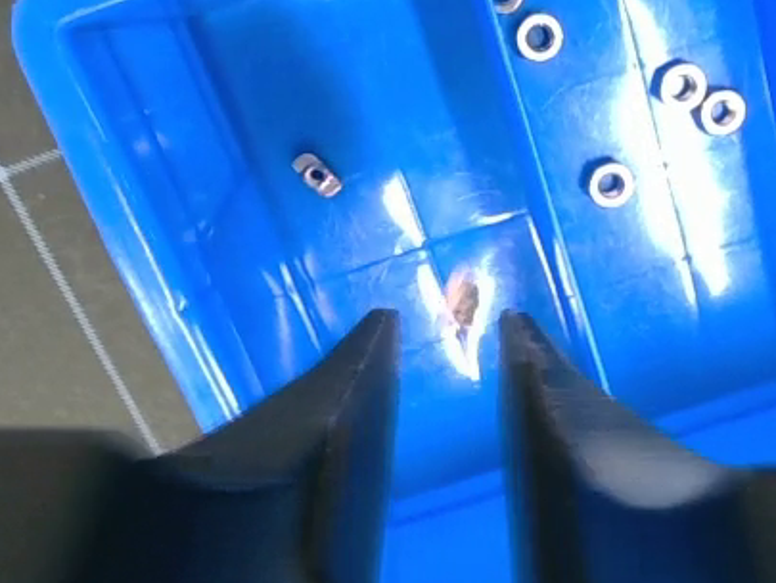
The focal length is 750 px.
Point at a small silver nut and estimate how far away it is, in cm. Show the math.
Location: (721, 112)
Endpoints: (696, 113), (746, 113)
Size in pixels = 746 − 696 = 50 px
True size ≈ 1.6 cm
Distance from the camera = focal length × true size ÷ size in pixels = 750 × 1.6 ÷ 50 = 24.0 cm
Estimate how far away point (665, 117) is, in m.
0.23
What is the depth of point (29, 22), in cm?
13.9
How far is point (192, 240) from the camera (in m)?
0.17
